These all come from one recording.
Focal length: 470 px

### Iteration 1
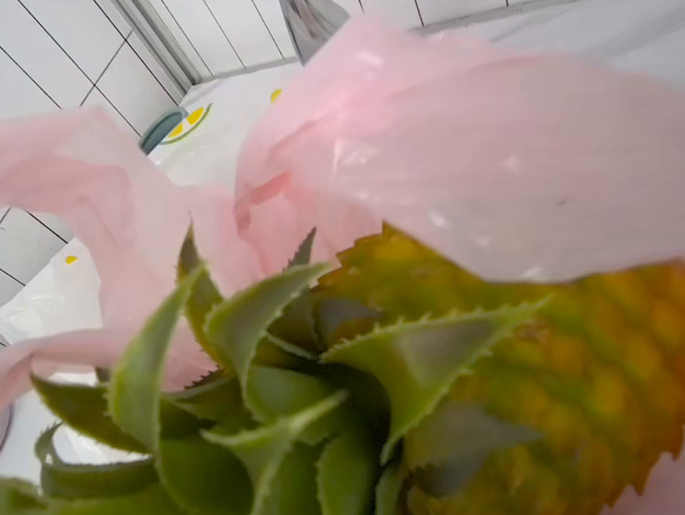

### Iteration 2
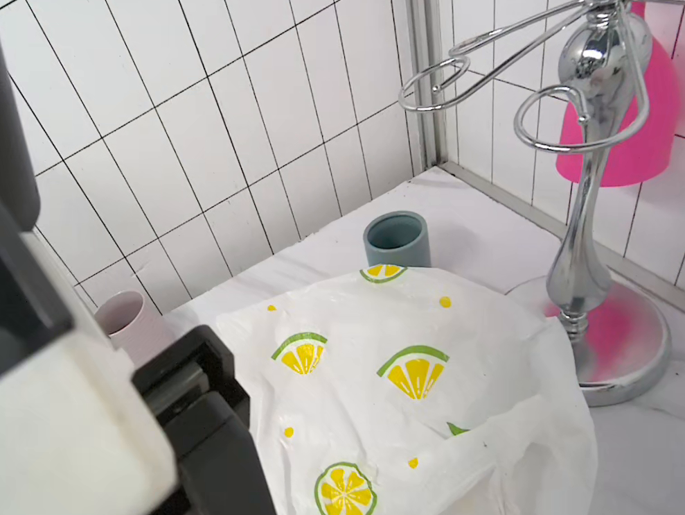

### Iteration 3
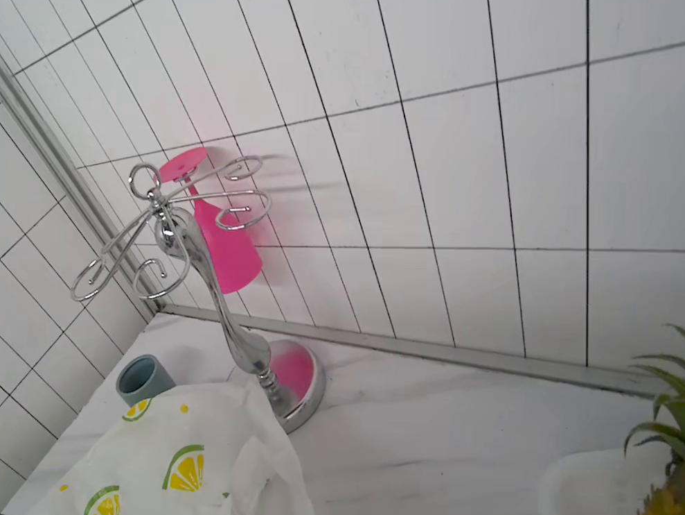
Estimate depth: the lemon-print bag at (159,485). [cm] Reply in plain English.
Estimated at 54.4 centimetres.

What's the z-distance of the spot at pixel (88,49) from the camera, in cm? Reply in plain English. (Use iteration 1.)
The spot at pixel (88,49) sits about 62.4 centimetres away.

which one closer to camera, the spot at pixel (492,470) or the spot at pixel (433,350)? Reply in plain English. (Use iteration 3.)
The nearer one is the spot at pixel (492,470).

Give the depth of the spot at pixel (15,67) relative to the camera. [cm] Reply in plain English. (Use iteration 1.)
Approximately 54.7 centimetres.

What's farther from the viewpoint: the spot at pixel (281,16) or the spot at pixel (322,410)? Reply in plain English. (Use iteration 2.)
The spot at pixel (281,16) is the more distant one.

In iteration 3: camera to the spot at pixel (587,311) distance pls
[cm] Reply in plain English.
About 51.7 centimetres.

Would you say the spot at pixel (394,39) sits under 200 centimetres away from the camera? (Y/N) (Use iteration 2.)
Y

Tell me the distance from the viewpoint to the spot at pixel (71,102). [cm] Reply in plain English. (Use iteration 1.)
The spot at pixel (71,102) sits about 61.0 centimetres away.

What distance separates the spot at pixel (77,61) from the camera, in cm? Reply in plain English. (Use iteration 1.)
61.4 centimetres or so.

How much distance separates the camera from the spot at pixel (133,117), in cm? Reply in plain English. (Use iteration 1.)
Looks like 68.9 centimetres.

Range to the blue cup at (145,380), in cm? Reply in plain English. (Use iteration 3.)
It's roughly 67.2 centimetres from the lens.

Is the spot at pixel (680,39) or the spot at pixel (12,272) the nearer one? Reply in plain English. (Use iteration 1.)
That would be the spot at pixel (680,39).

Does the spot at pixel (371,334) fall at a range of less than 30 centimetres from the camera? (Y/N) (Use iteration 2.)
N

